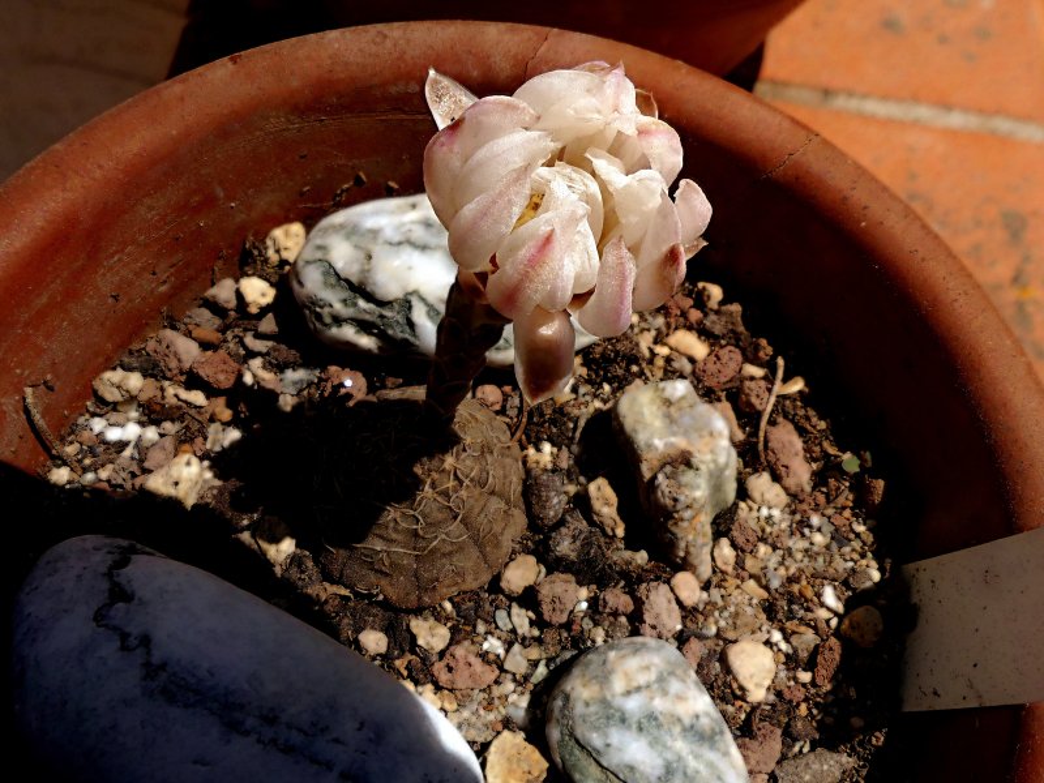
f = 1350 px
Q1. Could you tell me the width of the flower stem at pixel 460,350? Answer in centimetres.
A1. 0.9 centimetres, roughly.

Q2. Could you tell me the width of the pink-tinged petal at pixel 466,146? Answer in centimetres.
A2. 1.0 centimetres, roughly.

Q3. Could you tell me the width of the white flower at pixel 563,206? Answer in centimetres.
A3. 3.8 centimetres, roughly.

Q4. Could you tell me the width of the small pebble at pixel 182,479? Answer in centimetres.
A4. 1.1 centimetres, roughly.

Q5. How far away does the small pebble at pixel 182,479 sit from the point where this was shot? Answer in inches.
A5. 11.0 inches from the camera.

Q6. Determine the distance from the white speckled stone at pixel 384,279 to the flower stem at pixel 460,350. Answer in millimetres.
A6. Roughly 66 millimetres in a straight line.

